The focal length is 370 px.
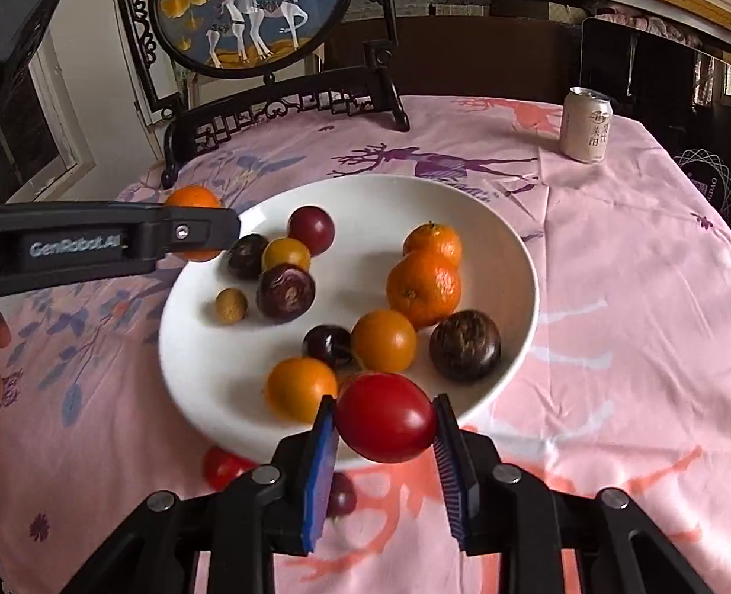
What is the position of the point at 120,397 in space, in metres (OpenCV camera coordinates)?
(-0.190, 0.074, 0.227)

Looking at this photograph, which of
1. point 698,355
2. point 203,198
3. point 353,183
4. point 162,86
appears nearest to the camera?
point 203,198

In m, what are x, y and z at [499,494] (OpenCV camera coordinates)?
(0.029, 0.043, 0.067)

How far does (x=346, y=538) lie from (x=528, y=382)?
0.439 ft

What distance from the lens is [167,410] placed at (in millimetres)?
215

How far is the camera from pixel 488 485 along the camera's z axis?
7.0 centimetres

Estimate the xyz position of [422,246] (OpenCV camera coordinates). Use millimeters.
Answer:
(37, -33, 235)

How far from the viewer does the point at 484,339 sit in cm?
18.1

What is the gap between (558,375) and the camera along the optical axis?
0.19 metres

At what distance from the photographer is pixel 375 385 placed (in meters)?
0.11

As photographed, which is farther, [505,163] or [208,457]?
[505,163]

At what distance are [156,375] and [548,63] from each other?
1.18m

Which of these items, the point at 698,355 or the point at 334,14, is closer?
the point at 698,355

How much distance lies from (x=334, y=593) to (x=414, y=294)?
6.58 inches

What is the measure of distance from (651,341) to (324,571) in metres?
0.24

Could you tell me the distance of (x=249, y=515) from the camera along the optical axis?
0.06 meters

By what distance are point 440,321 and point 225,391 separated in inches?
5.48

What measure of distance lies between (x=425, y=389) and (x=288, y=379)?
0.246 feet

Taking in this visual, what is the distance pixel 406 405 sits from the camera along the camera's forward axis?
0.10 m

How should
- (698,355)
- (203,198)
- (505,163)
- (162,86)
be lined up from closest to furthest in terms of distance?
(203,198)
(698,355)
(505,163)
(162,86)

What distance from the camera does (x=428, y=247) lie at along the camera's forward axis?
233mm

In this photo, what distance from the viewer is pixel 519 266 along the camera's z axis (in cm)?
22.0

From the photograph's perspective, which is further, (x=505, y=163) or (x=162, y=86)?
(x=162, y=86)
